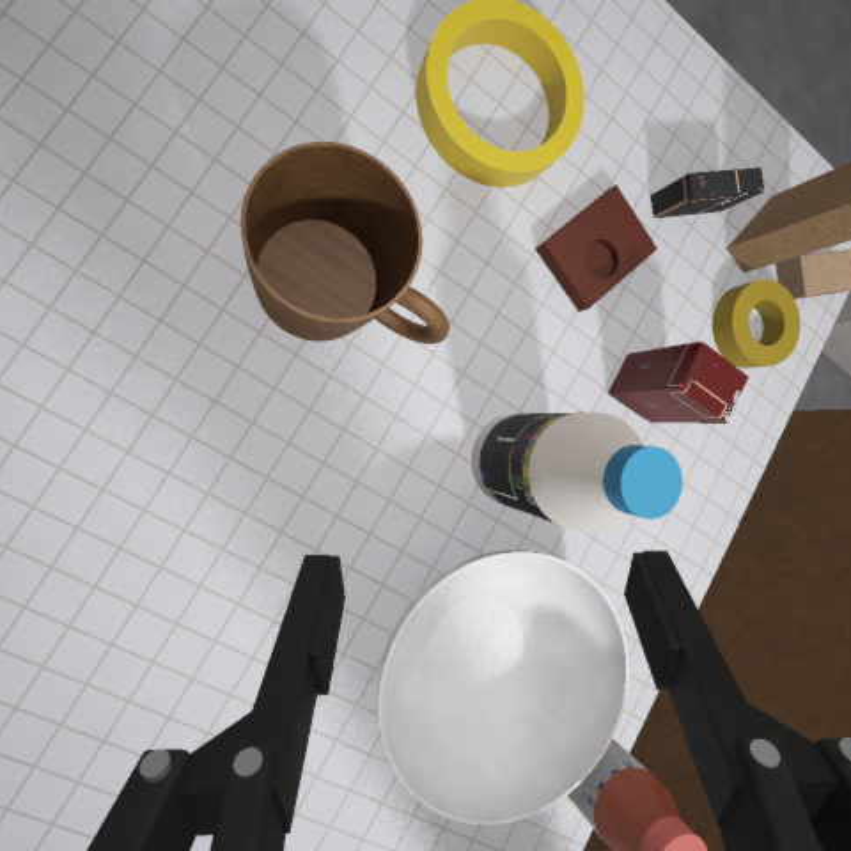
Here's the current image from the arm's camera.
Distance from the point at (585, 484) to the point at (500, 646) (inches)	6.3
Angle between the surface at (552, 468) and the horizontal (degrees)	60
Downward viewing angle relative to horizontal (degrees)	75
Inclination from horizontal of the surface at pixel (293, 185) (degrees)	88
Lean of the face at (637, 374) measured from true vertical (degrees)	0
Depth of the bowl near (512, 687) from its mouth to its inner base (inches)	2.1
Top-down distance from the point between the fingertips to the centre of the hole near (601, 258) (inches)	8.2
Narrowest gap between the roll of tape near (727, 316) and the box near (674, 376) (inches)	2.0
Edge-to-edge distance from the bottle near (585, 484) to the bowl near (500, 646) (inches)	0.7
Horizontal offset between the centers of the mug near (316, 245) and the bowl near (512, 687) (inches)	9.5
